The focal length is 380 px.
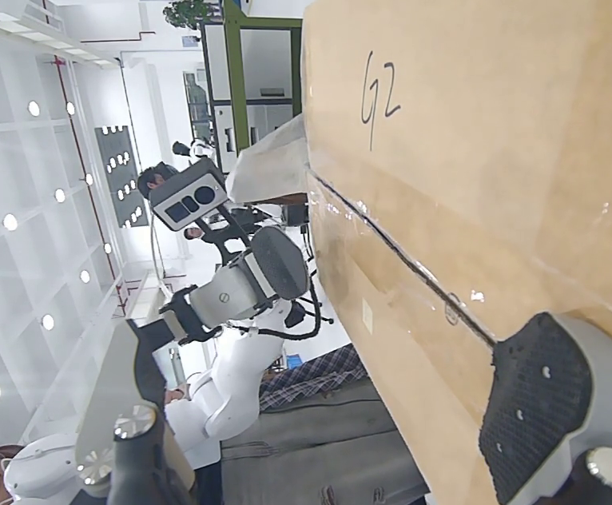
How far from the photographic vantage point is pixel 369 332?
0.249m

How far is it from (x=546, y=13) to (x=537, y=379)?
0.259 feet

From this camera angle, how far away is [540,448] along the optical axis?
66mm

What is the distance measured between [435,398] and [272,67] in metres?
2.005

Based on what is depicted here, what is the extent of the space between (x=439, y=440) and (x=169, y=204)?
11.33 inches

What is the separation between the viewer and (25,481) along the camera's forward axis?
46.4 centimetres

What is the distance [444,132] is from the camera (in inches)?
5.13

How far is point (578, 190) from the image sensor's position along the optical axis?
0.254 feet

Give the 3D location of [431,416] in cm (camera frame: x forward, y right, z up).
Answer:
(16.8, 5.8, -7.8)

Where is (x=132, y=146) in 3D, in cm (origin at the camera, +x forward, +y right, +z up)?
(679.4, -289.6, 171.1)

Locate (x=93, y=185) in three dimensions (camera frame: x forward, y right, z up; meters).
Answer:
(6.853, -3.585, 1.084)

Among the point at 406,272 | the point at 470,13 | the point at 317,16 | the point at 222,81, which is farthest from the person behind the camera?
the point at 222,81

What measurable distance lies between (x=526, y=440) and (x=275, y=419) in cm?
89.9

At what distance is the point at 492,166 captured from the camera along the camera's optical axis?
0.107 meters

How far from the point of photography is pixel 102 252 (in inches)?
267.40

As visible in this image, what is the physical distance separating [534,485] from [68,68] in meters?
8.308

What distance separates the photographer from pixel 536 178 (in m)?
0.090

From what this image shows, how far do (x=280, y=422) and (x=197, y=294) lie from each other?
0.658 meters

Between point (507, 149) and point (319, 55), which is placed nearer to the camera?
point (507, 149)

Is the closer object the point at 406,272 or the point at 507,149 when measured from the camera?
the point at 507,149

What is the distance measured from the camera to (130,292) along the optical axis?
6509 mm

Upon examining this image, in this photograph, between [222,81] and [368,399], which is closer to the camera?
[368,399]

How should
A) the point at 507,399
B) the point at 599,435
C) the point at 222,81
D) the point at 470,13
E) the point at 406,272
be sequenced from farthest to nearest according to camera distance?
1. the point at 222,81
2. the point at 406,272
3. the point at 470,13
4. the point at 507,399
5. the point at 599,435
